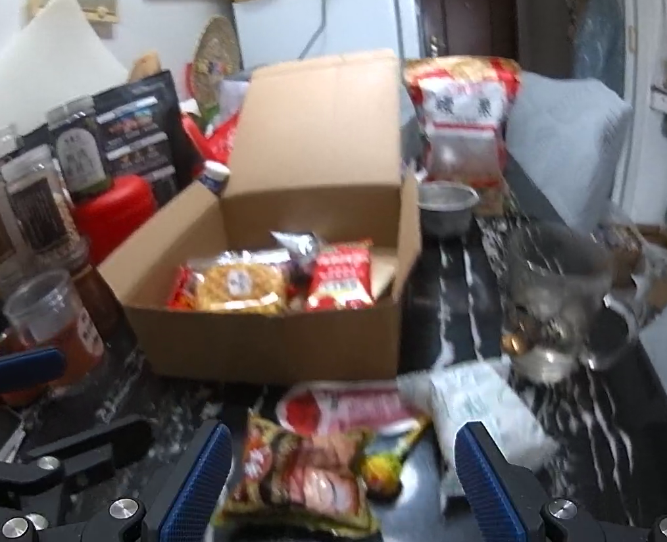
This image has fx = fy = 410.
Operator: Which is at less depth: the dark crinkled snack packet at 306,481 or pixel 413,389?
Robot: dark crinkled snack packet at 306,481
Operator: What is the depth value of pixel 252,205? (in cm) Digits only.
Robot: 51.0
Operator: Is the separation between pixel 602,45 and the camera under 100 centimetres?
Robot: no
Operator: Which is the more faraway one, pixel 116,123 or pixel 158,265?
Robot: pixel 116,123
Operator: What's the camera's distance to pixel 254,173? (in cm) Digits only.
Robot: 51.1
Operator: So how far away from us is pixel 228,243 in this picture? (in cm) Digits only.
Robot: 54.0
Operator: Estimate how far pixel 252,205 lies from the dark crinkled snack packet at 306,481 in the physical scene. (in cm) Digits only.
Robot: 36.9
